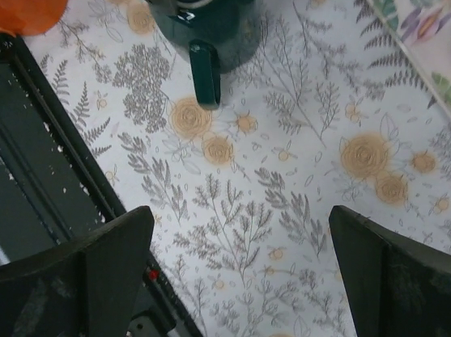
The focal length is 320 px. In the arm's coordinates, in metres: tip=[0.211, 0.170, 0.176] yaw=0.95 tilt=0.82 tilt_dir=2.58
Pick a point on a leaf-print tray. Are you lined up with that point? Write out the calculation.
Leaf-print tray: at (426, 12)
Spot straight below the gripper: (253, 183)
Gap right in the image ~ 0.157 m
Gap up in the image ~ 0.154 m
Image right, in the arm's axes = (cos(yaw), sin(yaw)) = (cos(0.95), sin(0.95)) = (0.582, 0.813)
Image up, in the arm's axes = (-sin(yaw), cos(yaw)) = (-0.813, 0.582)
Move = gap right * image right + gap up * image up = 0.157 * (0.582, 0.813) + 0.154 * (-0.813, 0.582) = (-0.034, 0.217) m
Goal = tip + move = (0.211, 0.170) + (-0.034, 0.217) = (0.177, 0.387) m
Length of the move = sqrt((-0.034)**2 + 0.217**2) = 0.220 m
Lined up (within 0.02 m)? 0.220 >= 0.02, so no
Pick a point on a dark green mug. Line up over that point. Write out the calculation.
Dark green mug: at (213, 31)
Spot straight below the gripper: (253, 183)
Gap right in the image ~ -0.021 m
Gap up in the image ~ 0.112 m
Image right, in the arm's axes = (cos(yaw), sin(yaw)) = (cos(0.95), sin(0.95)) = (0.582, 0.813)
Image up, in the arm's axes = (-sin(yaw), cos(yaw)) = (-0.813, 0.582)
Move = gap right * image right + gap up * image up = -0.021 * (0.582, 0.813) + 0.112 * (-0.813, 0.582) = (-0.103, 0.048) m
Goal = tip + move = (0.211, 0.170) + (-0.103, 0.048) = (0.108, 0.218) m
Length of the move = sqrt((-0.103)**2 + 0.048**2) = 0.114 m
Already lined up (within 0.02 m)? 0.114 >= 0.02, so no
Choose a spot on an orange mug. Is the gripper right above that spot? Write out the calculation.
Orange mug: at (21, 5)
Spot straight below the gripper: (253, 183)
Gap right in the image ~ -0.196 m
Gap up in the image ~ 0.161 m
Image right, in the arm's axes = (cos(yaw), sin(yaw)) = (cos(0.95), sin(0.95)) = (0.582, 0.813)
Image up, in the arm's axes = (-sin(yaw), cos(yaw)) = (-0.813, 0.582)
Move = gap right * image right + gap up * image up = -0.196 * (0.582, 0.813) + 0.161 * (-0.813, 0.582) = (-0.245, -0.066) m
Goal = tip + move = (0.211, 0.170) + (-0.245, -0.066) = (-0.034, 0.104) m
Length of the move = sqrt((-0.245)**2 + (-0.066)**2) = 0.254 m
Lined up (within 0.02 m)? 0.254 >= 0.02, so no
